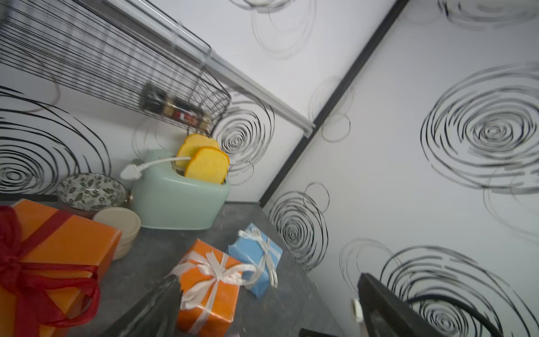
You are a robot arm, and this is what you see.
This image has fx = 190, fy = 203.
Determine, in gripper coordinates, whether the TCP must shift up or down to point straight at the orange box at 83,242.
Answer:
Down
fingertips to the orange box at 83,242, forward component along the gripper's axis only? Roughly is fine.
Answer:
~146 mm
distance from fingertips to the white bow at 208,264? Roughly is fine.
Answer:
~363 mm
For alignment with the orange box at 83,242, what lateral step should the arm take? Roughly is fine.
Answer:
Left 280 mm
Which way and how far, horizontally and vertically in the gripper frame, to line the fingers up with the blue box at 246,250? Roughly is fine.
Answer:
Left 58 mm, then down 323 mm
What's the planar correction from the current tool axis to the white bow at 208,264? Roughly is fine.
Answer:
Left 126 mm, then down 265 mm
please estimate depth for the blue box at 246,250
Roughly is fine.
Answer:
~508 mm
